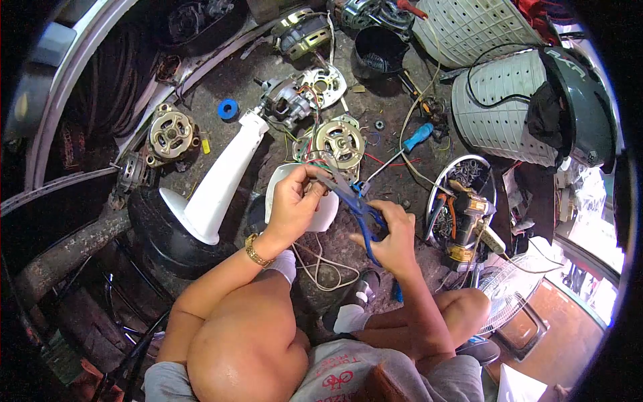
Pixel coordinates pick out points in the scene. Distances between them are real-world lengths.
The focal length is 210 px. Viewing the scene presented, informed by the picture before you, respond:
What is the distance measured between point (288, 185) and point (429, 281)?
26.65 inches

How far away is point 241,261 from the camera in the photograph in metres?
0.289

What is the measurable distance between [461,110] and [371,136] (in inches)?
10.73

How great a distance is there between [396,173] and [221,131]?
488mm

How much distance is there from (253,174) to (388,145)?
361mm

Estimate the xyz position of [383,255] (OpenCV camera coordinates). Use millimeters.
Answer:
(112, 87, 314)

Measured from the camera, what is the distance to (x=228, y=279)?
10.96 inches

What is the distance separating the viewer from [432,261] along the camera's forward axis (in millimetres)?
619

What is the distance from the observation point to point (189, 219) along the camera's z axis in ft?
1.188

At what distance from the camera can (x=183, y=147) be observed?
403mm

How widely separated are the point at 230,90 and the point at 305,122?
0.736 feet

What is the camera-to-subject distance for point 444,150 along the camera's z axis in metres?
0.520

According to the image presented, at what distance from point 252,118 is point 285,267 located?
336mm

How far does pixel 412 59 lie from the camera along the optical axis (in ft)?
1.461

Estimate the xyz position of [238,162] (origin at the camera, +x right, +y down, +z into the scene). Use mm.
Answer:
(-149, -78, 389)

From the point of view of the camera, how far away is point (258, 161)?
51.7 cm

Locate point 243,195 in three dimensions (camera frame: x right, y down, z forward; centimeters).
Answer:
(-19.0, -1.8, 54.1)

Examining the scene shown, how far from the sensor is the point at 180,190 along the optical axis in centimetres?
51.6
